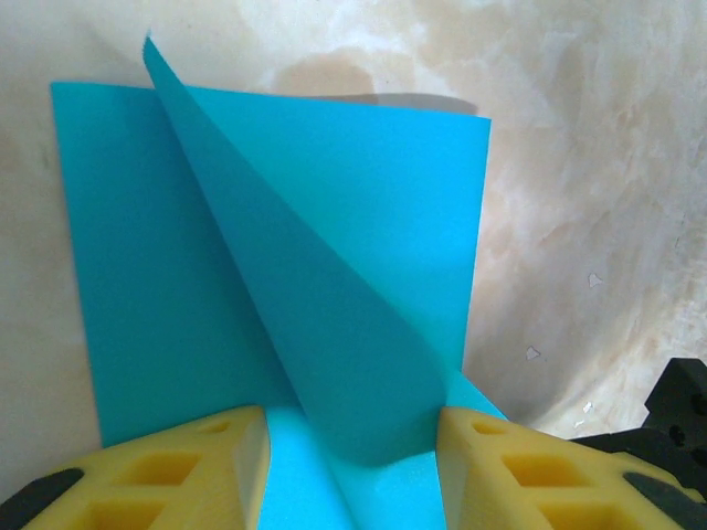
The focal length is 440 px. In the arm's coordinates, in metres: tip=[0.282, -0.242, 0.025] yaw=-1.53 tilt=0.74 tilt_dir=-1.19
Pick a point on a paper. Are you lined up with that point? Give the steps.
Paper: at (276, 247)
Where the gripper would land if lowered vertically: (349, 427)
Gap right in the image ≈ -0.015 m
Gap up in the image ≈ 0.041 m
Image right, in the arm's axes = (cos(yaw), sin(yaw)) = (cos(-1.53), sin(-1.53)) = (0.041, -0.999)
Image up, in the arm's axes = (-sin(yaw), cos(yaw)) = (0.999, 0.041)
Move = gap right × image right + gap up × image up = -0.015 × (0.041, -0.999) + 0.041 × (0.999, 0.041) = (0.040, 0.017) m
Goal = tip + move = (0.282, -0.242) + (0.040, 0.017) = (0.322, -0.225) m
Distance to move = √(0.040² + 0.017²) = 0.043 m
Lined up (within 0.02 m)? 0.043 ≥ 0.02, so no
